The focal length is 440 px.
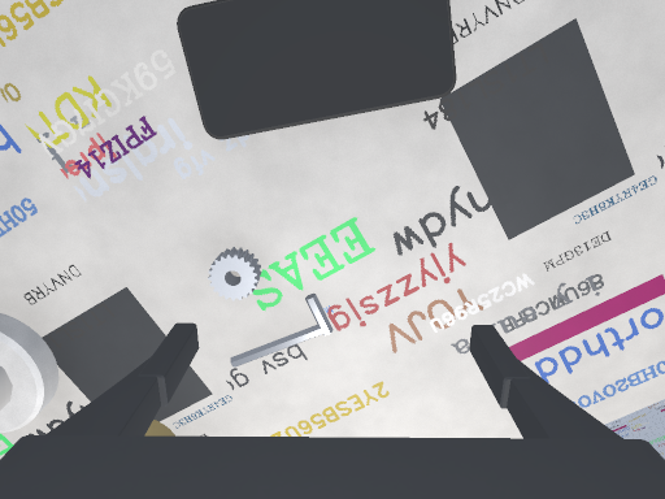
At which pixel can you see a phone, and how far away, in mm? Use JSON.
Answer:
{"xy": [313, 60], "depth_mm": 244}

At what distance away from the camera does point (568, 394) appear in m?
0.322

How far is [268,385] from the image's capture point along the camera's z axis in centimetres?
32.3

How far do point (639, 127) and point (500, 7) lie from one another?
0.360 feet

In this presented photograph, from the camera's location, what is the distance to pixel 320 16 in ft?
0.777

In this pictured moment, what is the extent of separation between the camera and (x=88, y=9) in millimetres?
245

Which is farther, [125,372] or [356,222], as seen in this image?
[125,372]

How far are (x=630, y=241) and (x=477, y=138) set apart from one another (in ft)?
0.402

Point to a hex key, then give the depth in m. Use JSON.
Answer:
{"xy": [292, 338], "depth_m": 0.302}

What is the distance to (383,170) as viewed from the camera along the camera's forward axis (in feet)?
0.890

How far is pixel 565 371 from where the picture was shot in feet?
1.035

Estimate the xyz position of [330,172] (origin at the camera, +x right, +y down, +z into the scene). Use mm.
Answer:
(-1, -47, 272)

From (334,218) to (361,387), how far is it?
12.8cm

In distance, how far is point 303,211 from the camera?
280 millimetres

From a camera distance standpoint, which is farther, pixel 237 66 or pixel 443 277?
pixel 443 277

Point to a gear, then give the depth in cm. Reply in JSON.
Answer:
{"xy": [229, 280], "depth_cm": 28.5}

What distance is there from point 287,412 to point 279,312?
0.272 feet

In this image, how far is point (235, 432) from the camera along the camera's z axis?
337mm

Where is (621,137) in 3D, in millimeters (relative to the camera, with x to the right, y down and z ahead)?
(171, -67, 263)

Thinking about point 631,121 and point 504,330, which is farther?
point 504,330
